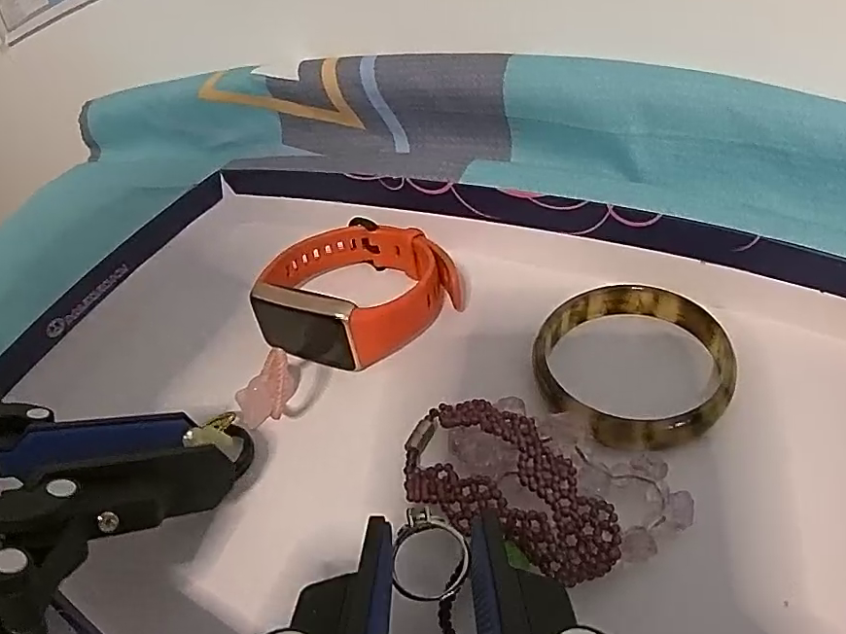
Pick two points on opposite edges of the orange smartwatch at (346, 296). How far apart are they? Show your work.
True size: about 6.9 cm
Edges: (264, 338), (443, 249)
Size in the image = sqrt((443 - 264)^2 + (338 - 249)^2) = 200 px
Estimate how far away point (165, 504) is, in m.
0.134
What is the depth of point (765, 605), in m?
0.117
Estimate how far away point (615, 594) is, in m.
0.128
